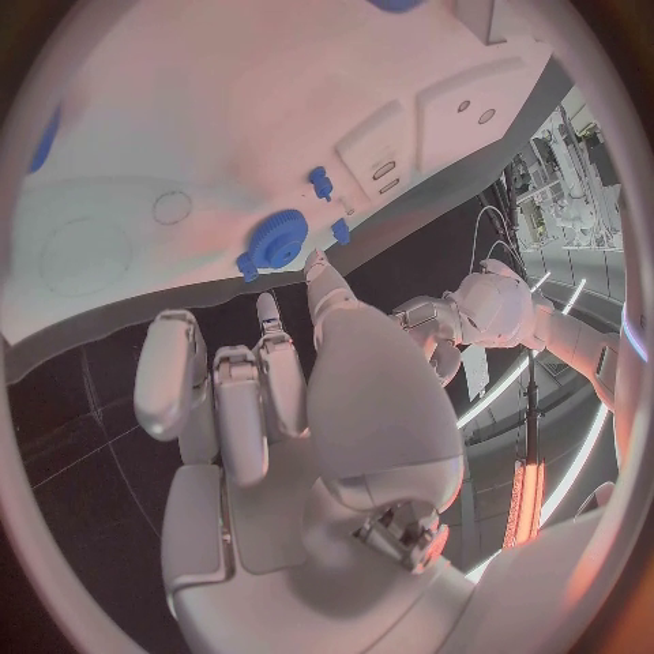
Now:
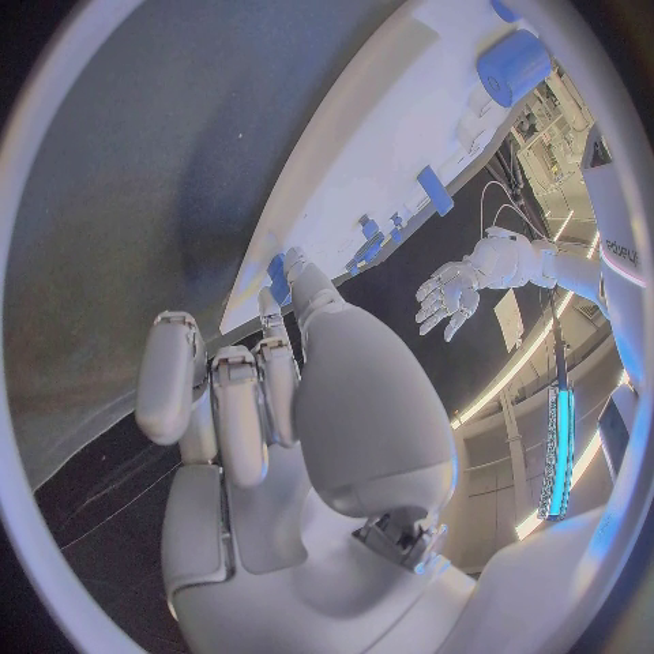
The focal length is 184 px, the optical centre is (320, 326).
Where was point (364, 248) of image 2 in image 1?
[262, 232]
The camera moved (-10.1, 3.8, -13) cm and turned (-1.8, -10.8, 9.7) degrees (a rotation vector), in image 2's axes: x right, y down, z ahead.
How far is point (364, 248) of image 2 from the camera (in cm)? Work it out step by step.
In image 1: (262, 232)
Lens distortion: too large to triangulate
Depth ≈ 27.8 cm
